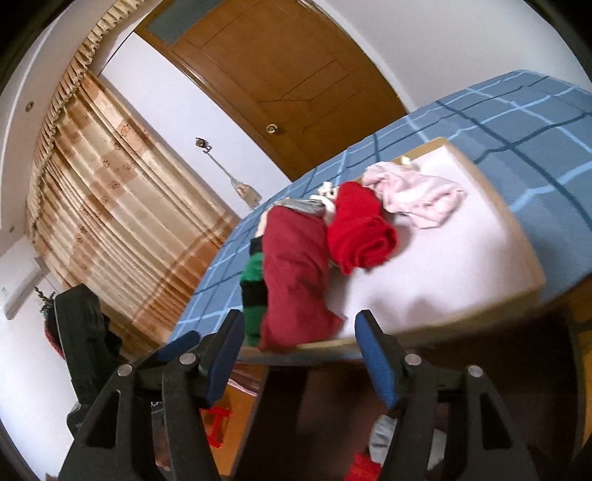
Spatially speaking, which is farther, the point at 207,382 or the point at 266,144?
the point at 266,144

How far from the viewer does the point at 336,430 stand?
0.834 ft

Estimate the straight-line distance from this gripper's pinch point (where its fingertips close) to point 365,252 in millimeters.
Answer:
95

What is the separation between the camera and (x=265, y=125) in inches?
46.61

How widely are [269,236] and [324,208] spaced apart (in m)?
0.064

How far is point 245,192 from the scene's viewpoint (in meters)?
1.391

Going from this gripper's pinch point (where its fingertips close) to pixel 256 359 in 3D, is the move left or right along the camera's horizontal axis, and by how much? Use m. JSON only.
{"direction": "left", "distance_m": 0.048}

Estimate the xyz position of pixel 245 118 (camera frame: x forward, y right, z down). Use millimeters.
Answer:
(1153, -312, -814)

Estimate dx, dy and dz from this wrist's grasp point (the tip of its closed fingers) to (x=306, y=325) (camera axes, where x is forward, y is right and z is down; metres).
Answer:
(0.052, 0.005, 0.021)

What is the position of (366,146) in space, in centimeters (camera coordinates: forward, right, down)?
(49.1, 16.6, -26.3)

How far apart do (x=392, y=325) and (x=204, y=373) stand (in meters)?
0.144

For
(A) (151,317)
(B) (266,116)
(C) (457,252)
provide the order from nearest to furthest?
(C) (457,252) < (B) (266,116) < (A) (151,317)

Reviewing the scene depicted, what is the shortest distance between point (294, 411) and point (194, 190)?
4.437ft

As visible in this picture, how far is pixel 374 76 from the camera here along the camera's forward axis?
99.1cm

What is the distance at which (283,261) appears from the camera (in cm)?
20.0

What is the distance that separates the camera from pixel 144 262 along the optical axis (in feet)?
5.043

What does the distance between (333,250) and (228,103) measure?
1.333 metres

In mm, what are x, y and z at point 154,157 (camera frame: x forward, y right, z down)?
(1100, -887, -601)

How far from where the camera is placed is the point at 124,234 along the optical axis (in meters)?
1.396

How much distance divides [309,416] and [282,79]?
1.471m

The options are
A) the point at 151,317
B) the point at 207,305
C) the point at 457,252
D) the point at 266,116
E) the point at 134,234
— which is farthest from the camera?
the point at 151,317

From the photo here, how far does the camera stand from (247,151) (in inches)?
49.96

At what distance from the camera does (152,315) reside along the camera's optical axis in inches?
72.68

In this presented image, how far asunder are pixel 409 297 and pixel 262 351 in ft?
0.439

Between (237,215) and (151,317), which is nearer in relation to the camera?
(237,215)

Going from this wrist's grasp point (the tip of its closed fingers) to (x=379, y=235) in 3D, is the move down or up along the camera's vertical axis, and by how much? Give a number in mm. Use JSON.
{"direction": "up", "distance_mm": 53}
